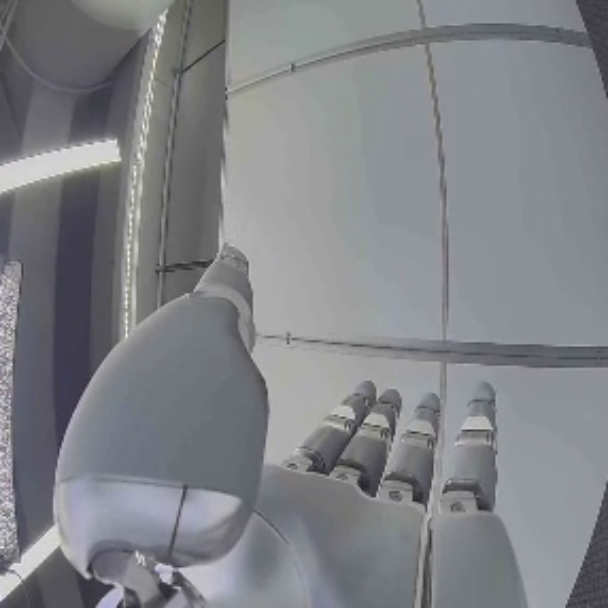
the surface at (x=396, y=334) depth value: 0.885 m.
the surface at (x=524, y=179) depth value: 0.688 m.
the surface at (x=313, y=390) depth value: 1.008 m.
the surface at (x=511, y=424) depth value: 0.719 m.
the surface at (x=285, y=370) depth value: 1.055 m.
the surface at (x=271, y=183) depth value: 1.057 m.
